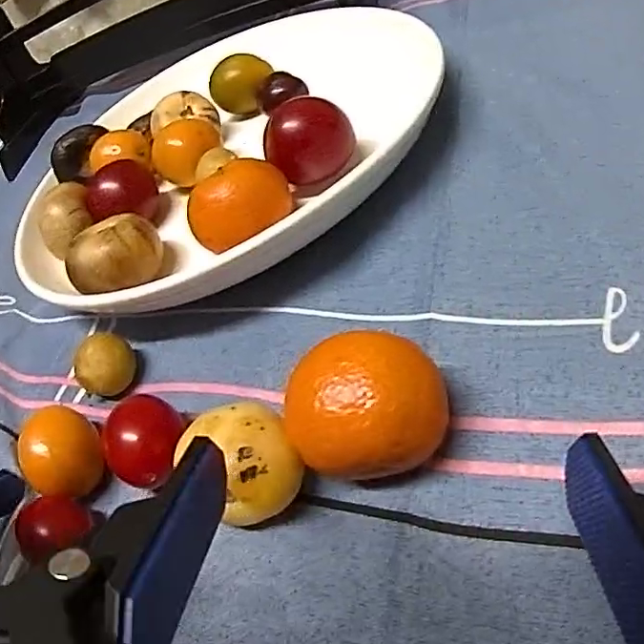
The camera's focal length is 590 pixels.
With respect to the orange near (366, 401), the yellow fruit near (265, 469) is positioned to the left in the frame.
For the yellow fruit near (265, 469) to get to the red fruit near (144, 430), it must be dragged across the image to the left.
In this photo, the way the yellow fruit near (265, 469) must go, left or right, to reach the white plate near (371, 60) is right.
